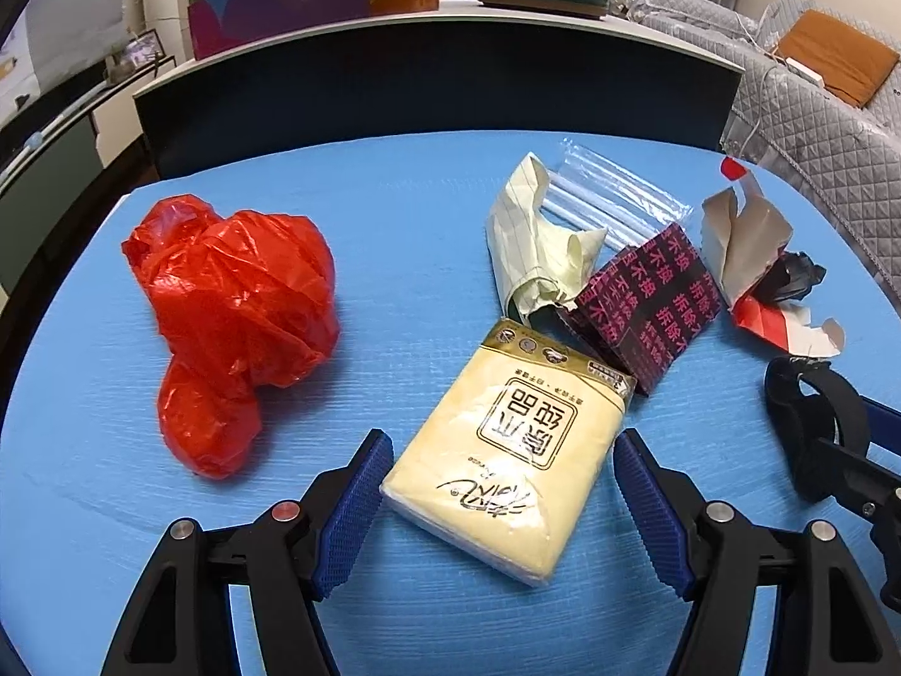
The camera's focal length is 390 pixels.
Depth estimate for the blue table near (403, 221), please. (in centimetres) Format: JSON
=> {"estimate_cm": 20.4}
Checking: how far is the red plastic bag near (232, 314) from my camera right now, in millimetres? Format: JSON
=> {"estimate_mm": 89}
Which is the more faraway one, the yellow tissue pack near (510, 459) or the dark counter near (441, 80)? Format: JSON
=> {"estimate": "dark counter"}
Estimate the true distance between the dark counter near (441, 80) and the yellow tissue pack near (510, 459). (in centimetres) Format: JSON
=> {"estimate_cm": 28.5}
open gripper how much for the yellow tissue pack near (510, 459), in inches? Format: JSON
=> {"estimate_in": 2.0}
